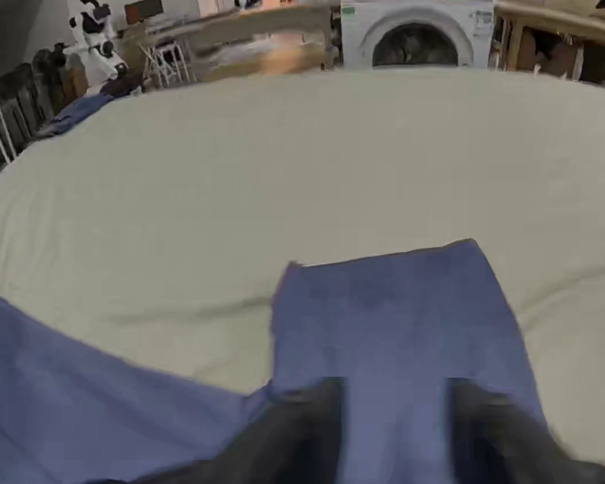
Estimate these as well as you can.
[INFO] proximity winner pixel (493, 336) vs pixel (175, 7): pixel (493, 336)
[INFO] Euclidean distance pixel (328, 329) to pixel (175, 7): 649.4 centimeters
[INFO] distance camera to pixel (359, 122): 49.2 centimeters
[INFO] pixel (328, 329) depth (from camera): 22.3 centimeters
[INFO] pixel (112, 337) z distance from camera: 26.7 centimeters
